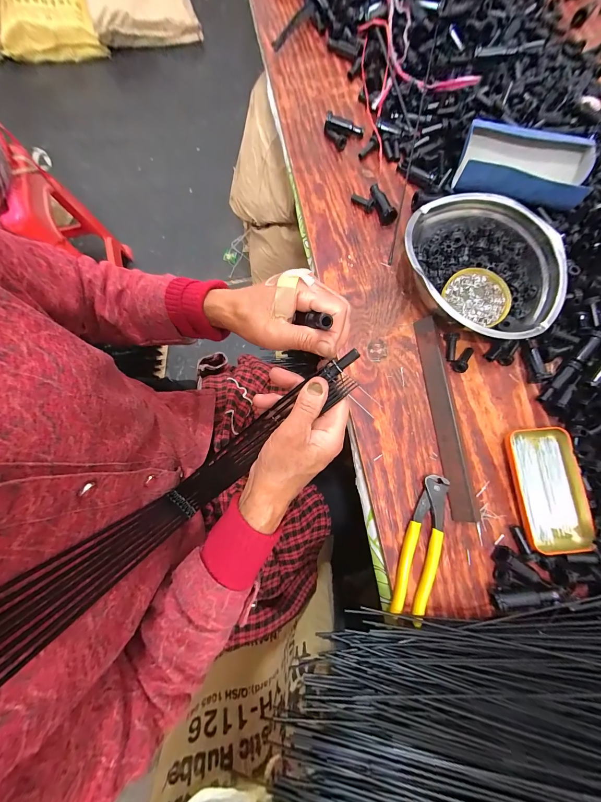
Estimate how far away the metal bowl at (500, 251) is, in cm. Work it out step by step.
Opposite edges: (409, 263), (567, 263)
Physical span: about 21.4 cm
Span in the image = 567 - 409 = 158 px
Focal length: about 290 px
Distance = focal length * physical span / span in the image = 290 * 21.4 / 158 = 39.3 cm
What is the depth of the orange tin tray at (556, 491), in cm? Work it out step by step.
Opposite edges: (536, 428), (565, 555)
Physical span: about 16.0 cm
Span in the image = sqrt((565 - 536)^2 + (555 - 428)^2) = 130 px
Distance = focal length * physical span / span in the image = 290 * 16.0 / 130 = 35.7 cm
